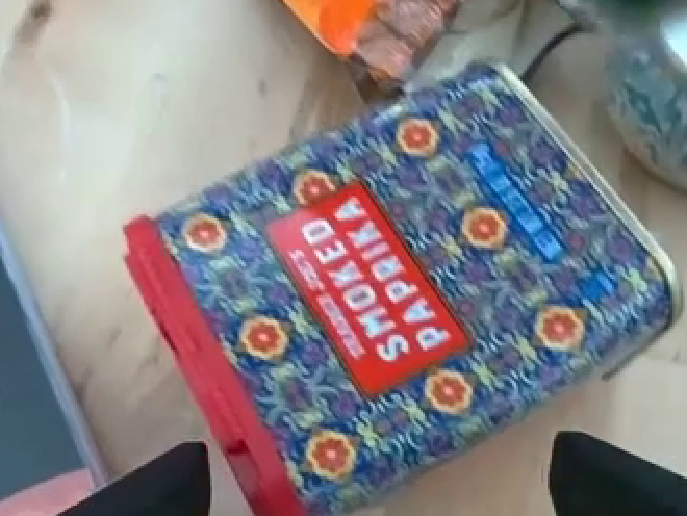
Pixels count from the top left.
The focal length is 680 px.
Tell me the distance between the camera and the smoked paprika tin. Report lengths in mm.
118 mm
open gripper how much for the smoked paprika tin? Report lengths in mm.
80 mm
